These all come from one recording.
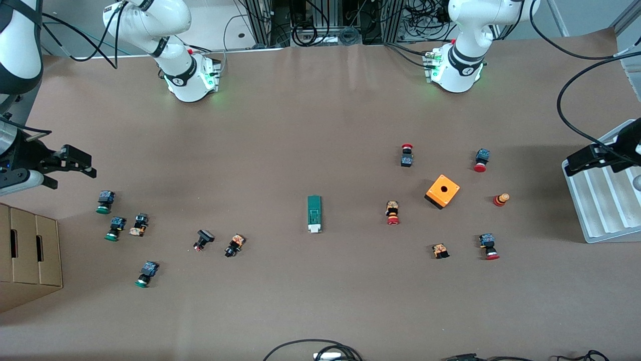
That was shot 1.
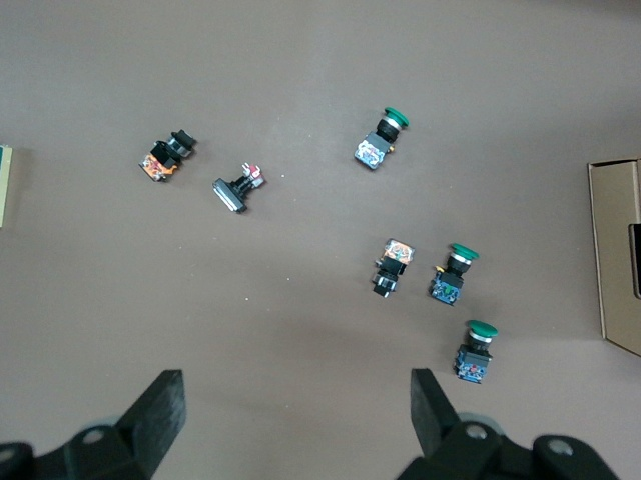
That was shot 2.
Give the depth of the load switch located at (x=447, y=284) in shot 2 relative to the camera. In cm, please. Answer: 50.9
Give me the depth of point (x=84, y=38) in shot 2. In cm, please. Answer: 54.2
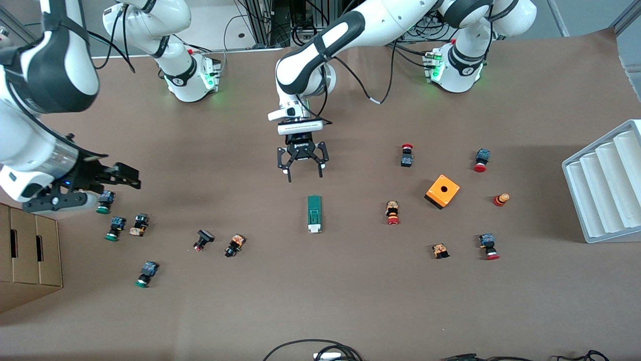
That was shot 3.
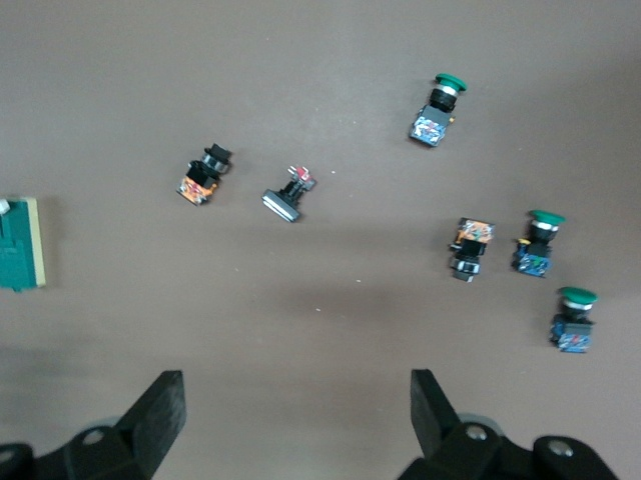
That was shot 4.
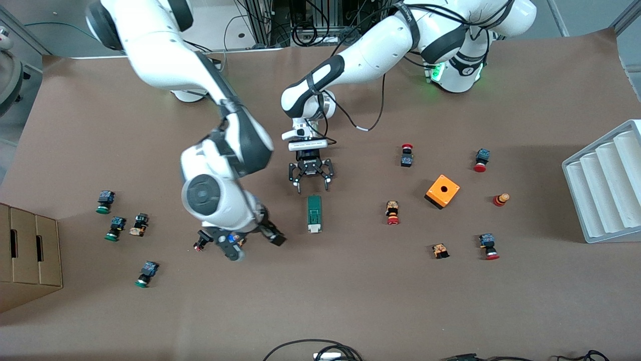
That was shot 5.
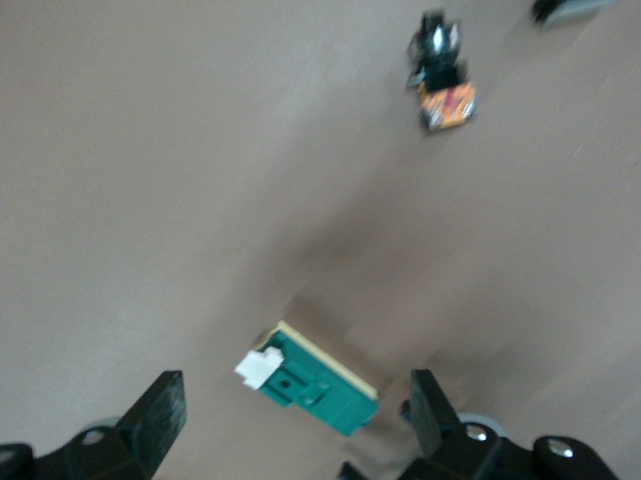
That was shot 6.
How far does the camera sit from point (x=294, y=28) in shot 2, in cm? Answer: 51.9
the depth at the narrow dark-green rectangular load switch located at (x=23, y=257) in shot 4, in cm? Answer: 50.6
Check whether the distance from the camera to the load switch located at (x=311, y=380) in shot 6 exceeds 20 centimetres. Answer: yes
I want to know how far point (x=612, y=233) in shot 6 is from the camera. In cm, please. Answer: 32.4
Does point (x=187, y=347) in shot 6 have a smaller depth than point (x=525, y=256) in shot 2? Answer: yes
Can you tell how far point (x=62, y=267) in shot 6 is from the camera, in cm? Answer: 35.0
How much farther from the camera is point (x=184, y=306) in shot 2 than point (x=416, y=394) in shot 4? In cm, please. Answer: 42.3
